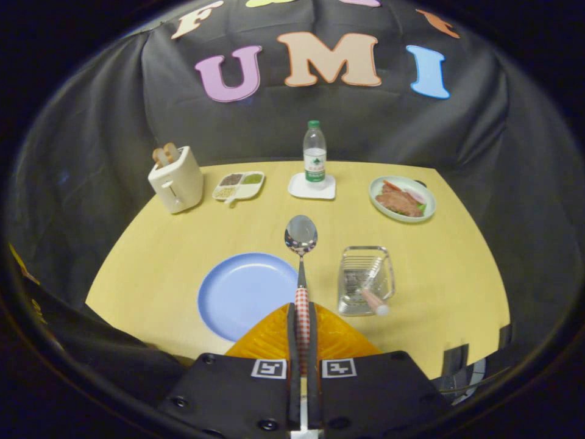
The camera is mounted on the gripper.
**i need the depth for the spot at pixel (x=300, y=208)
A) 83 cm
B) 54 cm**
B)

**I'd like to know how much farther the bottle at (x=314, y=160) is than the worktop at (x=446, y=268) from where the camera is.
A) 10 cm
B) 18 cm**
B)

**Checking: how far is the spot at pixel (x=428, y=147) from my camera right now?
A) 64 cm
B) 98 cm**
A)

**depth of the spot at pixel (x=464, y=253)
A) 7 cm
B) 3 cm
C) 16 cm
D) 34 cm**
D)

**Which sits in front relative to the camera, the spot at pixel (x=242, y=94) or the spot at pixel (x=290, y=252)?
A) the spot at pixel (x=242, y=94)
B) the spot at pixel (x=290, y=252)**
B)

**quick q: the spot at pixel (x=231, y=208) farther from cam than the spot at pixel (x=226, y=162)?
A) Yes
B) No**
B)

**What's the distance between the worktop at (x=446, y=268) and the bottle at (x=314, y=160)?
A) 45 cm
B) 78 cm**
A)

